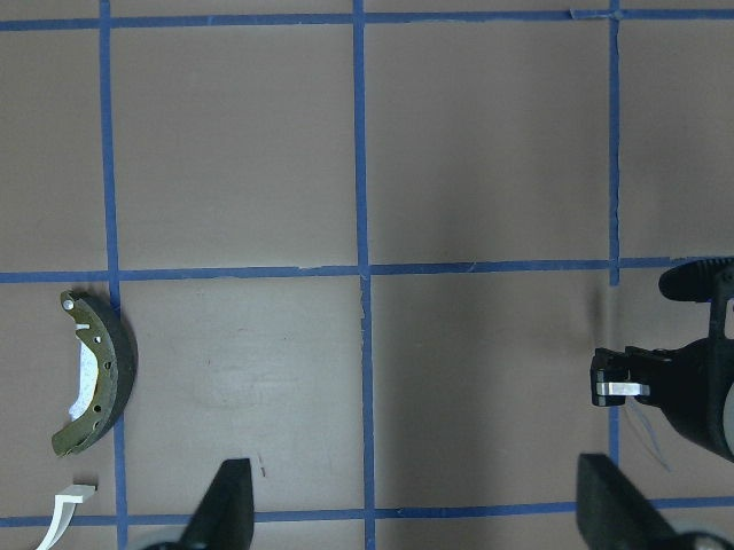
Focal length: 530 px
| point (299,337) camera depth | 51.4 cm |
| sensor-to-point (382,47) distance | 50.4 cm |
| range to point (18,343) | 50.9 cm |
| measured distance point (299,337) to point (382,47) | 28.7 cm |
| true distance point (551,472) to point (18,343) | 53.1 cm |
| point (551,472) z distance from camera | 52.3 cm |
